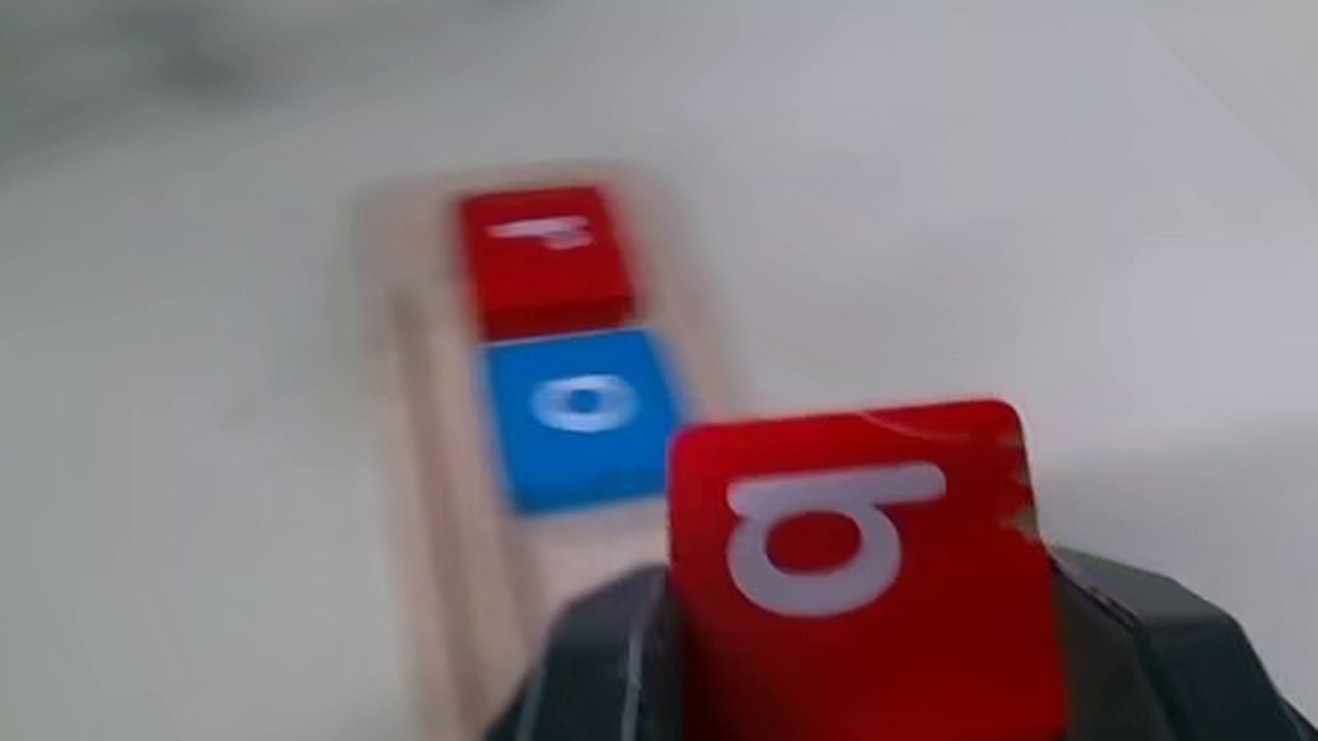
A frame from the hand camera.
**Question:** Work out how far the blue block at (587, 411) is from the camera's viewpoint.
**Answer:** That's 19.9 cm.

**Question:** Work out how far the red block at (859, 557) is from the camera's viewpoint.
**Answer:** That's 10.0 cm.

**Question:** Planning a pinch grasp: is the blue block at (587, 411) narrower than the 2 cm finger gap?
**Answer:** No.

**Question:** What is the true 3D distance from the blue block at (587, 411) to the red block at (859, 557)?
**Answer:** About 10.7 cm.

